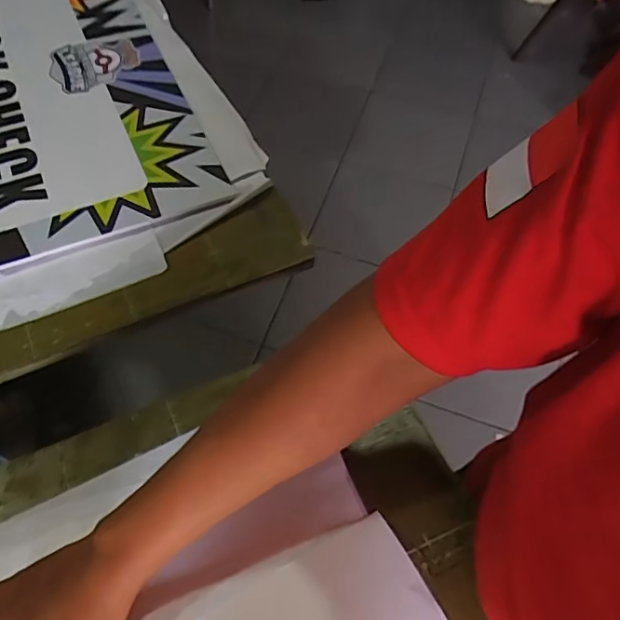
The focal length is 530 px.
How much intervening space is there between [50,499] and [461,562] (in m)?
0.337

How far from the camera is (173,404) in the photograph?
0.470 m

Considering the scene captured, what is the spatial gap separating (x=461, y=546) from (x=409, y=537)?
0.130ft

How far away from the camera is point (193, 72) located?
2.404 feet

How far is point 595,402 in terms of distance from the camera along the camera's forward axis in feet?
0.880

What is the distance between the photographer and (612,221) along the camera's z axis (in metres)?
0.230

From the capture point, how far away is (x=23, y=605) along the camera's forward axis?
1.093 feet

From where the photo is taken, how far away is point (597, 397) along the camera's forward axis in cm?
26.6

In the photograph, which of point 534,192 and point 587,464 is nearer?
point 534,192

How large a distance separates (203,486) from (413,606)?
191 millimetres

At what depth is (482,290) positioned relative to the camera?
273mm

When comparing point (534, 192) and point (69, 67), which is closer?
point (534, 192)

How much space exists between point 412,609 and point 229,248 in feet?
1.212

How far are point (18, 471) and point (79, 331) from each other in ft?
0.465

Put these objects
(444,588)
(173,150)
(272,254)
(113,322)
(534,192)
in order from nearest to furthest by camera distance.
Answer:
1. (534,192)
2. (444,588)
3. (113,322)
4. (272,254)
5. (173,150)

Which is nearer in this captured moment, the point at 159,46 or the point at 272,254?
the point at 272,254

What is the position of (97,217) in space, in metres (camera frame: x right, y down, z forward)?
(-0.231, -0.100, 0.555)

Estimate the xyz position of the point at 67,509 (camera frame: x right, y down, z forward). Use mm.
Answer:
(-202, 166, 412)

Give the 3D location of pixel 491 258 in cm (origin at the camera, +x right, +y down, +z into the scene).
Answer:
(8.4, -2.4, 26.6)

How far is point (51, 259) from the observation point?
1.739 feet

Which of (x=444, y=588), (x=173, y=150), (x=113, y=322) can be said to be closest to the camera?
(x=444, y=588)

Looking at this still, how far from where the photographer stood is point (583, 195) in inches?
9.19

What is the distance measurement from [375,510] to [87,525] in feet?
0.781
